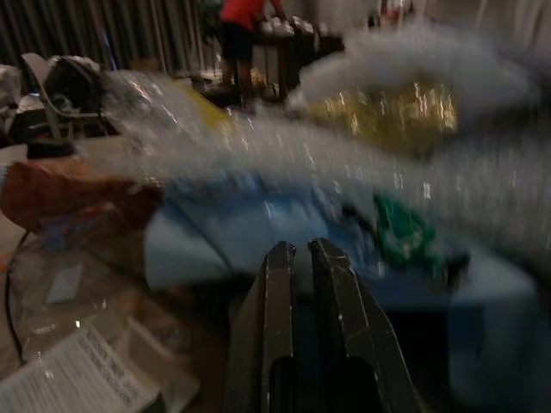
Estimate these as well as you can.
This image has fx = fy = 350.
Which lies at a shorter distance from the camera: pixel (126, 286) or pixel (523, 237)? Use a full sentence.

In the comparison between pixel (126, 286) and pixel (523, 237), the closer to the camera is pixel (523, 237).

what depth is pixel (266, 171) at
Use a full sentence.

Relative to the camera, pixel (266, 171) sits at a depth of 147 mm.

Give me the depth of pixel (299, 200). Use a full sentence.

The camera sees pixel (299, 200) at a depth of 138 mm.

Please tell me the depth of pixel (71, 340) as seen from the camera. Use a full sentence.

The range from the camera to pixel (71, 340) is 203 mm.

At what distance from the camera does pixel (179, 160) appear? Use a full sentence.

In camera coordinates, pixel (179, 160) has a depth of 161 mm.

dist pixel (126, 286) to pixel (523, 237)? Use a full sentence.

The segment joining pixel (126, 286) and pixel (523, 237) has a length of 267 mm.

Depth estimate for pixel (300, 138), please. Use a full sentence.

From the viewpoint of this photo, pixel (300, 138) is 179 mm away.

